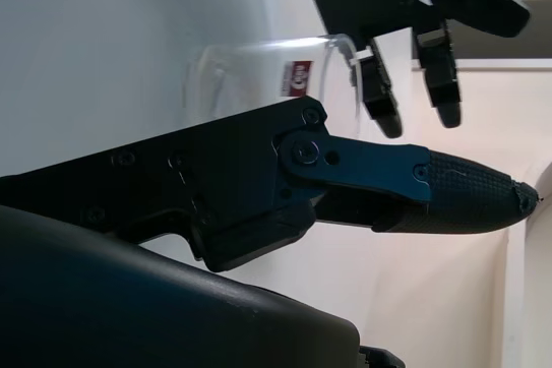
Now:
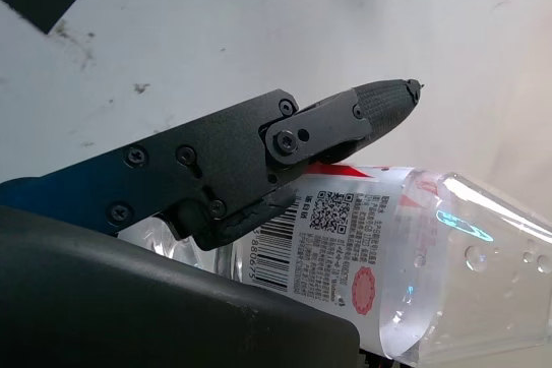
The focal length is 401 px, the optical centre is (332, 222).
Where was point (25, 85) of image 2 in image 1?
out of view
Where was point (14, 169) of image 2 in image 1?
out of view
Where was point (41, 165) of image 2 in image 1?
out of view
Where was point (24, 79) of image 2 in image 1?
out of view
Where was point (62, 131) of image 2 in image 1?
out of view
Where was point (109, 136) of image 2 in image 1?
out of view
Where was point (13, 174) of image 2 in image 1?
out of view
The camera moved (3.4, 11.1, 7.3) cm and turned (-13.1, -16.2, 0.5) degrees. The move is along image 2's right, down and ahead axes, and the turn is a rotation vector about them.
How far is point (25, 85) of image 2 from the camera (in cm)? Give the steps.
Match in image 1: out of view, so can't triangulate
Depth by eye ~ 12.9 cm
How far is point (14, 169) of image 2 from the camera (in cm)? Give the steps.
Match in image 1: out of view, so can't triangulate
Depth by eye ~ 13.0 cm
